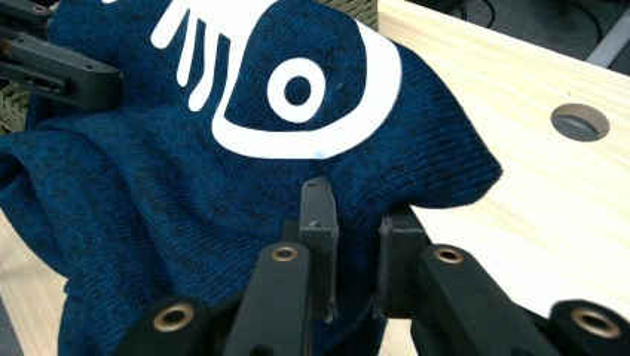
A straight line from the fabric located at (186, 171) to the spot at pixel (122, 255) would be 3.2cm long.
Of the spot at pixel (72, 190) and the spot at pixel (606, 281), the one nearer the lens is the spot at pixel (72, 190).
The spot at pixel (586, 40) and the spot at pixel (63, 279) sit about 173.6cm from each other.
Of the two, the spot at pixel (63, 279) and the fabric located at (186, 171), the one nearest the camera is the fabric located at (186, 171).
